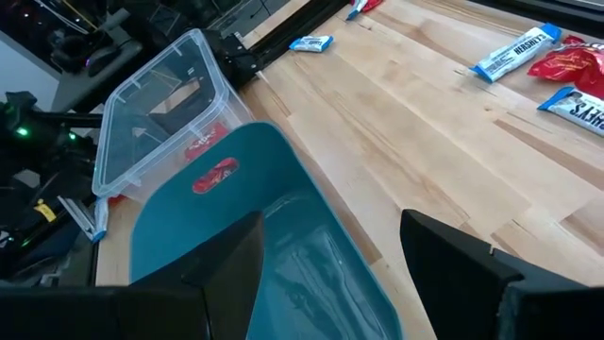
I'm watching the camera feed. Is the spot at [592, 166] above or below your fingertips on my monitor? Above.
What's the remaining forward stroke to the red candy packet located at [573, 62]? Approx. 227 mm.
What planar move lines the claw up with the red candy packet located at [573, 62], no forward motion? Right 254 mm and up 50 mm.
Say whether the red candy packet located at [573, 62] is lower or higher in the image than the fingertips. Higher.
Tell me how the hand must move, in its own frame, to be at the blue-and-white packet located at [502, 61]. Right 210 mm, up 50 mm and forward 271 mm.
